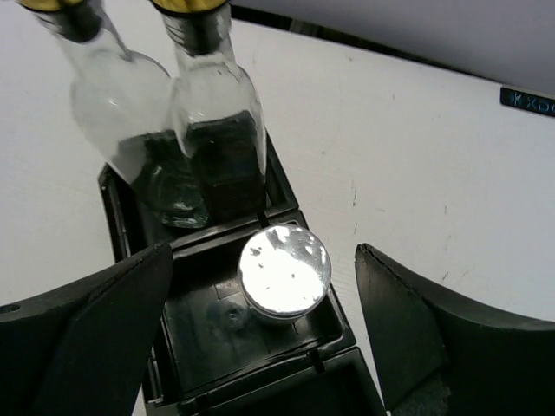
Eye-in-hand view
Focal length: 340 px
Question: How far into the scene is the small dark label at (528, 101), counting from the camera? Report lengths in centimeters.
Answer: That's 45.3 cm.

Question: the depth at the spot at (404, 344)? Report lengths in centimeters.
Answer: I'd say 9.3 cm.

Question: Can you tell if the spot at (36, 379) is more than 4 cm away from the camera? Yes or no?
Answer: yes

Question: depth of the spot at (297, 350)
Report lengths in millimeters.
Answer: About 273 mm.

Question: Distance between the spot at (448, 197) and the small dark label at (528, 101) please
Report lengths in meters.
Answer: Looks like 0.198 m.

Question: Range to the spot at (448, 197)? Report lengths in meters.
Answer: The spot at (448, 197) sits about 0.397 m away.

